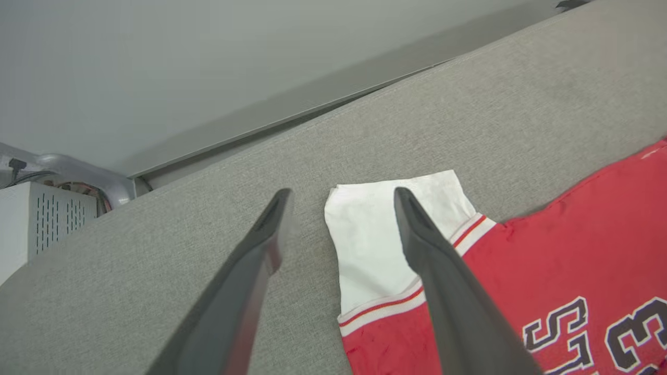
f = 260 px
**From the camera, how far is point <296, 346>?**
Somewhere near 20.7 cm.

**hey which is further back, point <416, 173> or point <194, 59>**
Point <194, 59> is the more distant one.

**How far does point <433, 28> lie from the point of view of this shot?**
Its depth is about 45.2 cm.

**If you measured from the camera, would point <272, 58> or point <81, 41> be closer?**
Looks like point <81, 41>.

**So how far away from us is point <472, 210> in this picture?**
I'd estimate 23.4 cm.

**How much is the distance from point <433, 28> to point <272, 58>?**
About 29.4 cm apart.

